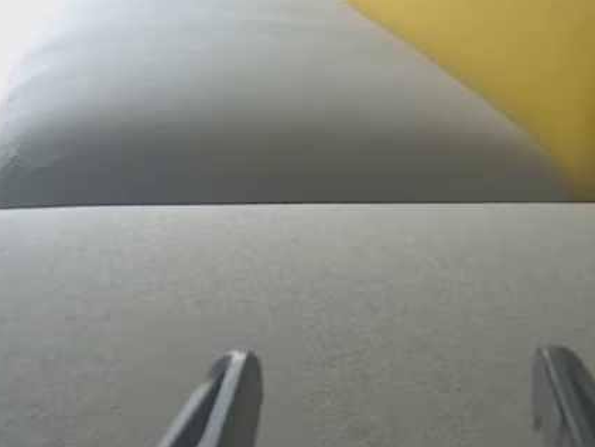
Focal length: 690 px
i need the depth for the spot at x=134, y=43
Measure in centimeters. 83.6 centimeters
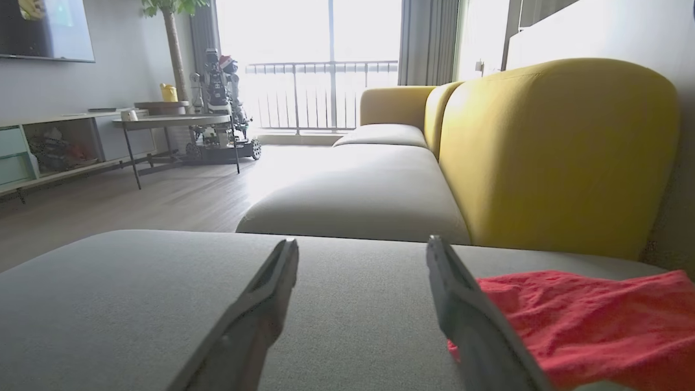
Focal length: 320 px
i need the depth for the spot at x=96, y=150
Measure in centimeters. 238.2 centimeters
